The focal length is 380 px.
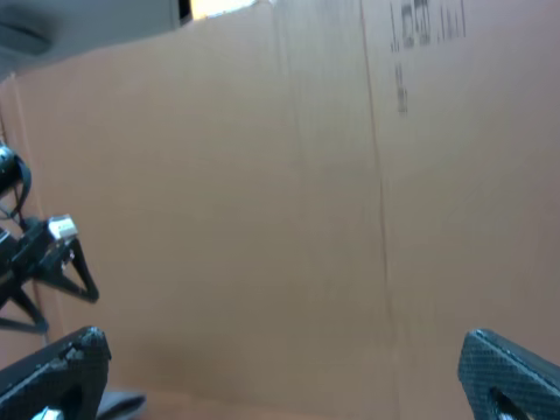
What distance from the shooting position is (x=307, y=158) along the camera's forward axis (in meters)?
0.670

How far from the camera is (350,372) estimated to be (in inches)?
26.81

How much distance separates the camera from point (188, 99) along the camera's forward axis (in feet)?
2.466

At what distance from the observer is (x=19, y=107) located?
3.095ft

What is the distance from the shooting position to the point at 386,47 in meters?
0.602

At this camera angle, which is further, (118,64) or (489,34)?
(118,64)

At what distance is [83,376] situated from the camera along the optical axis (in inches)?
3.32

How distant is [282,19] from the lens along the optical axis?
66.1 centimetres

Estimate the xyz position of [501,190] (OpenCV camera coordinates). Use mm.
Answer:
(331, -29, 560)

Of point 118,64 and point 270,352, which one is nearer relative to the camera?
point 270,352

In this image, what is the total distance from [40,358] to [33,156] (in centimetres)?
105.6

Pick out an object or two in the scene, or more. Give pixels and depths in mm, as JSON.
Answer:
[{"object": "cardboard wall", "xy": [321, 175], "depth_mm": 664}]

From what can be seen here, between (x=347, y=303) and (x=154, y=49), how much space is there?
627 millimetres

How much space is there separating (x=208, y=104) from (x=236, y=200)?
0.194m

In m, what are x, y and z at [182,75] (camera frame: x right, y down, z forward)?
(-0.193, -0.268, 0.750)

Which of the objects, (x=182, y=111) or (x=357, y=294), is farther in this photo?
(x=182, y=111)

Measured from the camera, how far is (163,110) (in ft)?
2.548

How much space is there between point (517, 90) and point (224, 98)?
48.6 centimetres
